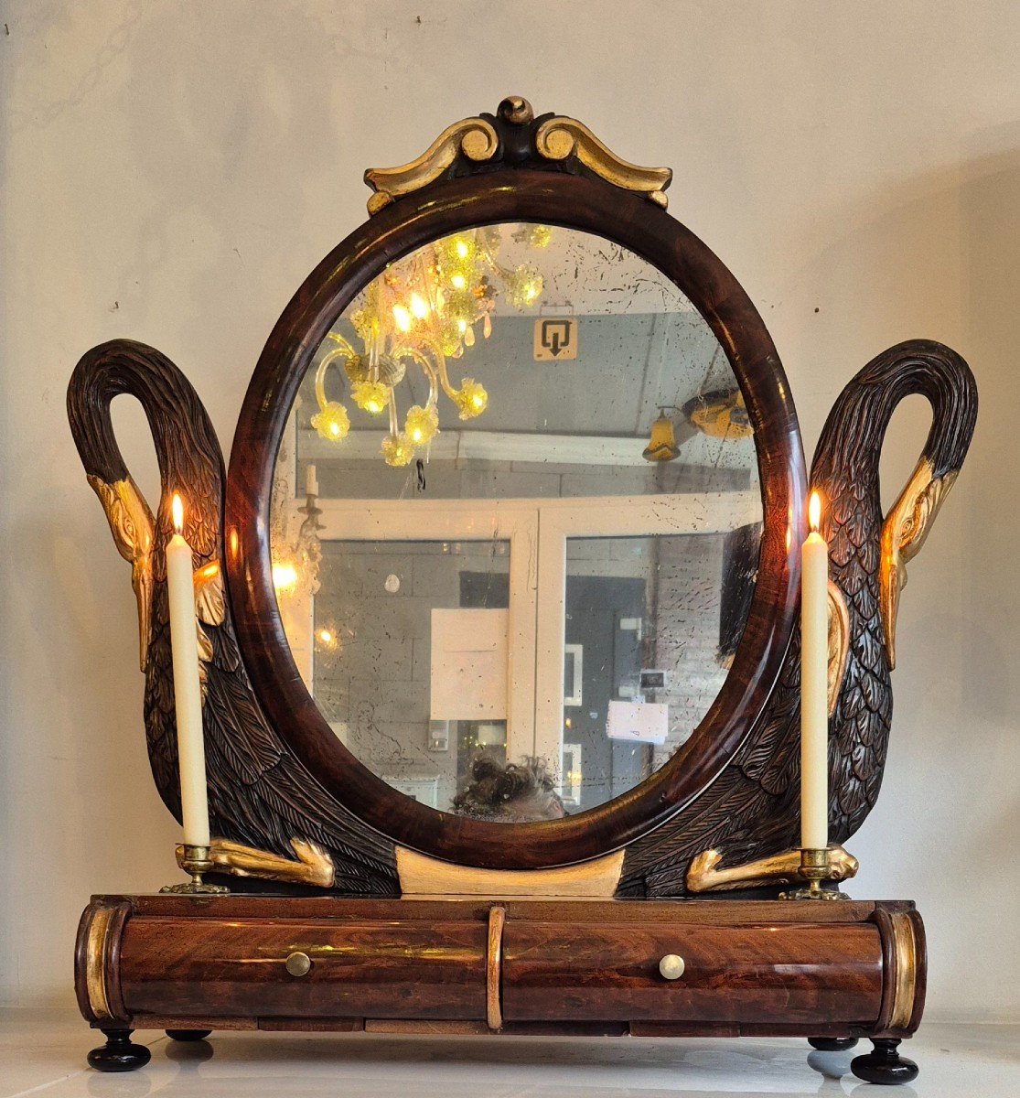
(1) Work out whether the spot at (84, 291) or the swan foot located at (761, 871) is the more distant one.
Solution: Looks like the spot at (84, 291).
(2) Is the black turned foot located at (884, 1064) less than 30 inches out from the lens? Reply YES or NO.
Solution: NO
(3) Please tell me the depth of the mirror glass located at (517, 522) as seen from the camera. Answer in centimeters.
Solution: Approximately 170.7 centimeters.
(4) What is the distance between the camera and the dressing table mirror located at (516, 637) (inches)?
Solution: Close to 66.5 inches.
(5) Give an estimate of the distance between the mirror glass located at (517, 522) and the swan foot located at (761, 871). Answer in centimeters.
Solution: I get 36.2 centimeters.
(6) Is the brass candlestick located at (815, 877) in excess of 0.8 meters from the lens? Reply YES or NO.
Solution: YES
